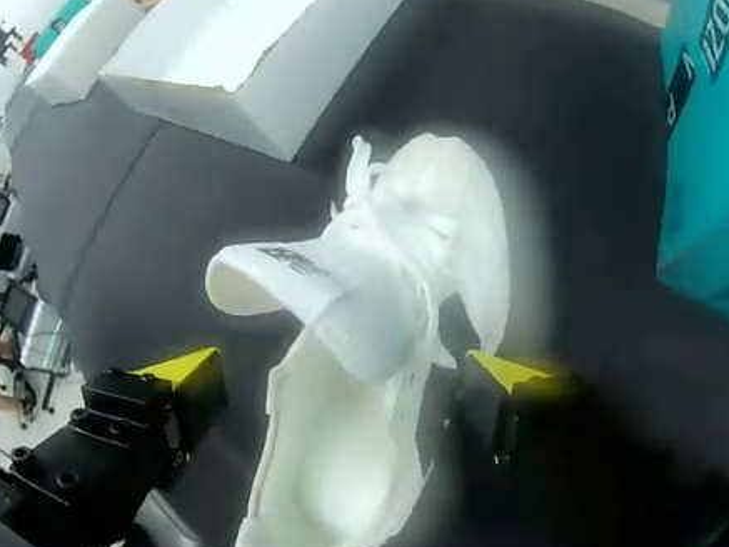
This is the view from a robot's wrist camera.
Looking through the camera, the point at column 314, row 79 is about 28 cm away.
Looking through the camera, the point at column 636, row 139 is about 22 cm away.
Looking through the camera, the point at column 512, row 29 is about 28 cm away.
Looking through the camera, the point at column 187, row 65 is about 43 cm away.
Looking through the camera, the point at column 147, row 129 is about 42 cm away.
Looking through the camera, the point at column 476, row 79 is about 28 cm away.
